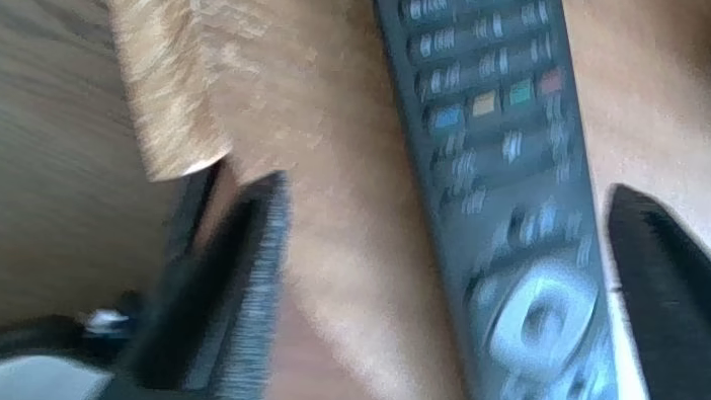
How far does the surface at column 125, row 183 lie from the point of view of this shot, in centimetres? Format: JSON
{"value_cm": 77.4}
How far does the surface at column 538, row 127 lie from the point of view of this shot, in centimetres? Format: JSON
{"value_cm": 17.0}
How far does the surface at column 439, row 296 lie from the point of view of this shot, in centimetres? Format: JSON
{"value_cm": 20.2}
